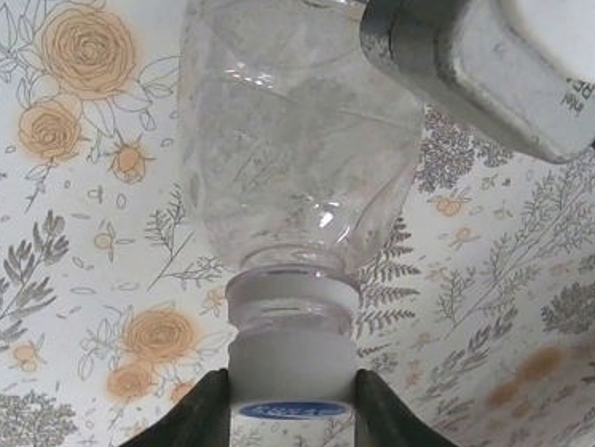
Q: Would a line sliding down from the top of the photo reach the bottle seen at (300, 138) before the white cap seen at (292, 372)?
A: Yes
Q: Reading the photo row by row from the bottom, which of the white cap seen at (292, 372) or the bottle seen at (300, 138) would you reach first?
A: The white cap
